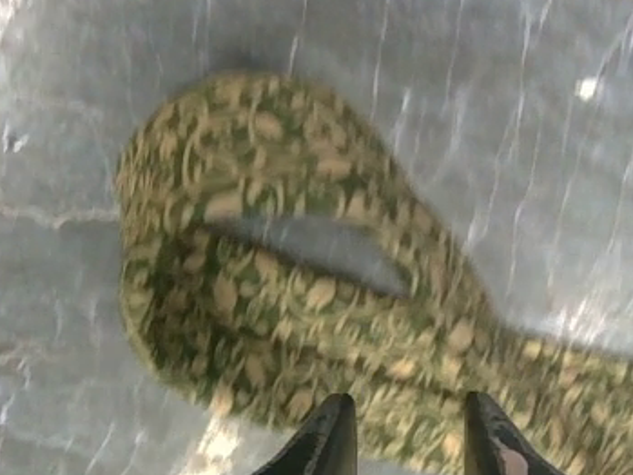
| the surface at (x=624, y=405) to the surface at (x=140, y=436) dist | 12.8 cm |
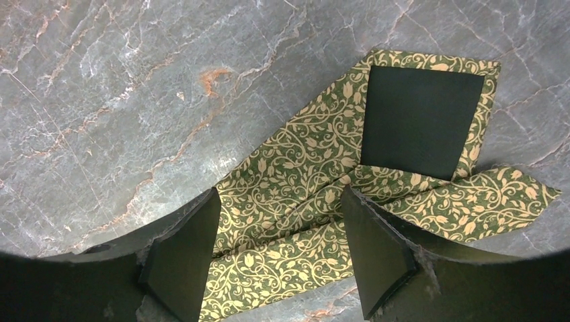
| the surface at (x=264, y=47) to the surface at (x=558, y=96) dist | 13.9 cm |
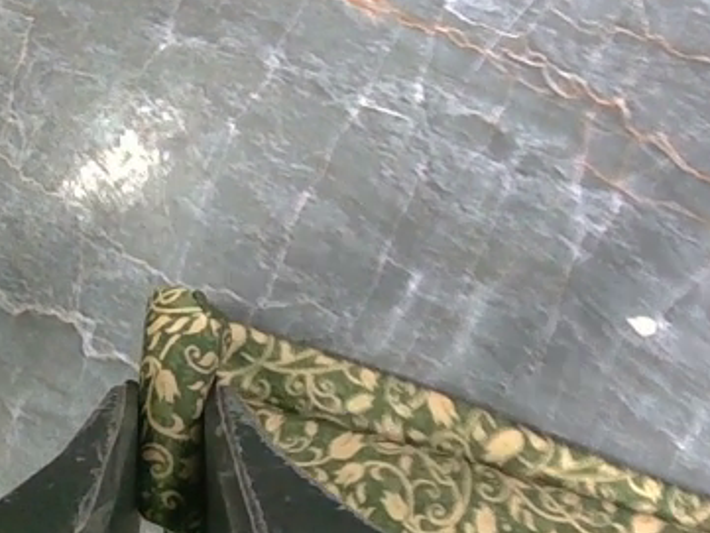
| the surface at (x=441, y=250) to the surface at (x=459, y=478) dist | 4.4 cm |
